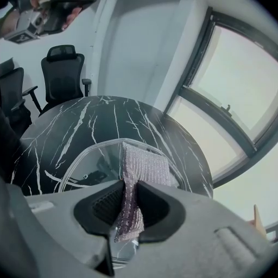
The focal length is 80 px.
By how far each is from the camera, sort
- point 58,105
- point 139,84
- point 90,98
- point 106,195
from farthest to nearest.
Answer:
point 139,84 → point 90,98 → point 58,105 → point 106,195

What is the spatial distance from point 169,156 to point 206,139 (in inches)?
27.34

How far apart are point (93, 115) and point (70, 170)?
0.783 feet

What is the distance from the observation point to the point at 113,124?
307 millimetres

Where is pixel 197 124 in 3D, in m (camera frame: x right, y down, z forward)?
(0.568, -0.144, 0.706)

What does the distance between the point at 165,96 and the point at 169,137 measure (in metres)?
0.42

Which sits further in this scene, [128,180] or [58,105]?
[58,105]

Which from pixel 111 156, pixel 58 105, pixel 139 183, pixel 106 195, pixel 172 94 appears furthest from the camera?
pixel 172 94

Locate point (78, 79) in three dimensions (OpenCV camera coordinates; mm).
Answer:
(-719, -731, 705)

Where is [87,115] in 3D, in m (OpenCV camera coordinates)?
(-0.215, -0.101, 0.299)

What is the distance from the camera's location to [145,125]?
37.2 centimetres

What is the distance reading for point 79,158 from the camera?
0.17 meters

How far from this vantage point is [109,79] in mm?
776

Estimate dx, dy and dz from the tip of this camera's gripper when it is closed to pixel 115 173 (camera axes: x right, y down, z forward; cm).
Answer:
(-3.9, 3.1, 7.8)

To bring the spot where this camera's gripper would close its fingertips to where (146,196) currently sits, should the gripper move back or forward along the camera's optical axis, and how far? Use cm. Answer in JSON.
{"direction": "back", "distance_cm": 2.4}

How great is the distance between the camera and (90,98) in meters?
0.41

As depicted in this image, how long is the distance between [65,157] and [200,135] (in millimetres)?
983

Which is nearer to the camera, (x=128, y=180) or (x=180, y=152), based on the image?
(x=128, y=180)

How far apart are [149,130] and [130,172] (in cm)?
26.0

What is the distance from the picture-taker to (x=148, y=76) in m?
0.50

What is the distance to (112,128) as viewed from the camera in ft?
0.95

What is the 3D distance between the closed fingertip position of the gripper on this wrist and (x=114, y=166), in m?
0.10

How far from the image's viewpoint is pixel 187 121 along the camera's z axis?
2.508 ft

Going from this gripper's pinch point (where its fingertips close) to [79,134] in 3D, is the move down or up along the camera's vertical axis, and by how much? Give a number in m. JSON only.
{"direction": "up", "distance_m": 0.068}

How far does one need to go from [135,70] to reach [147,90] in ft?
0.69

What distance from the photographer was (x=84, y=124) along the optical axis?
10.17 inches
